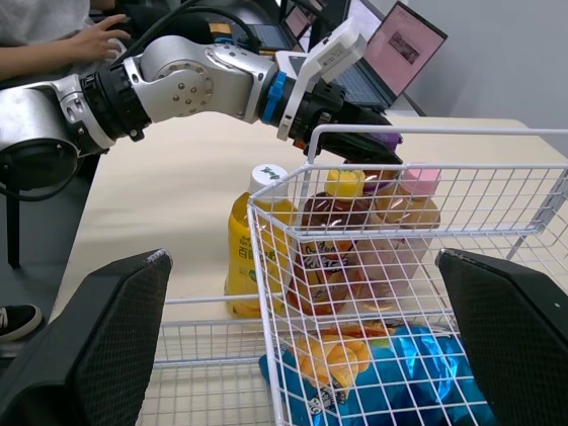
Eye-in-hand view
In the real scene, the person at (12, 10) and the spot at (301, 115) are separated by 91.9 cm, point to point.
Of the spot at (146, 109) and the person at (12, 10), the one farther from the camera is the person at (12, 10).
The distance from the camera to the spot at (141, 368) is 7.8 cm.
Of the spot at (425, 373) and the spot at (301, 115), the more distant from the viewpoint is the spot at (301, 115).
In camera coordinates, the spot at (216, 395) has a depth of 31.5 cm.
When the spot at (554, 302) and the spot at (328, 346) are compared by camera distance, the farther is the spot at (328, 346).
